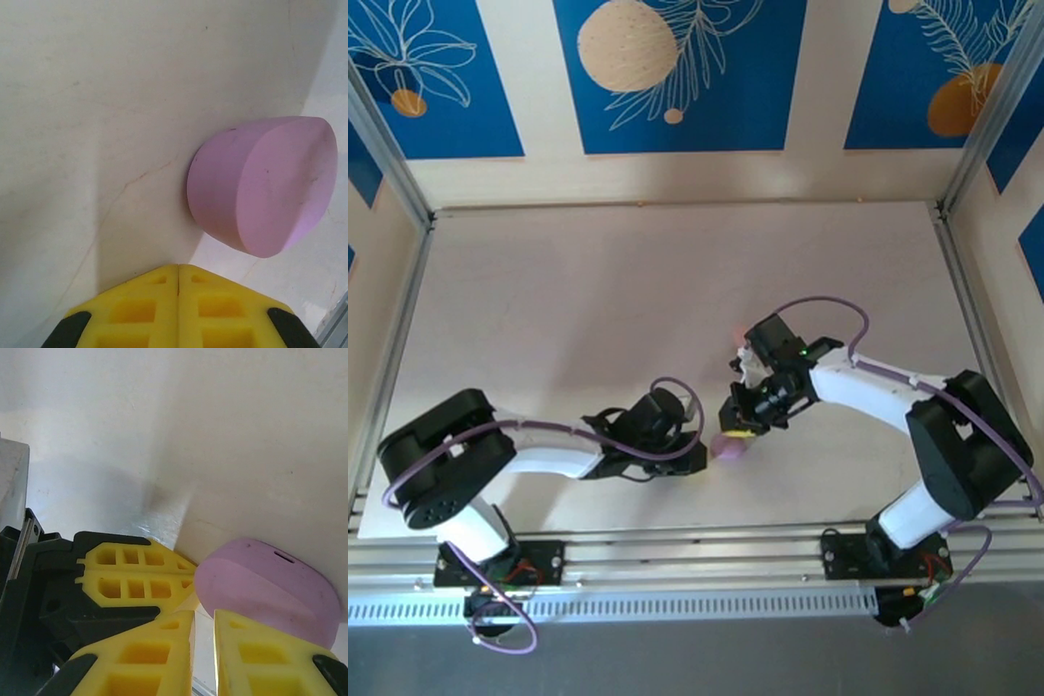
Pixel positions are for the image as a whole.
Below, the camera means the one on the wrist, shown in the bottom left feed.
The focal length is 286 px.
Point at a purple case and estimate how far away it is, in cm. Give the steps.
Position in the image: (267, 591)
Opposite edges: (197, 568), (342, 608)
Apparent span = √((342 - 197)² + (608 - 568)²) = 150 px
Physical span ≈ 5.9 cm
Depth = focal length · physical span / apparent span = 286 · 5.9 / 150 = 11.2 cm
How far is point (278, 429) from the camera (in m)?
0.100
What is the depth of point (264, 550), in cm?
11.5
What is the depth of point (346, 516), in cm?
9.8
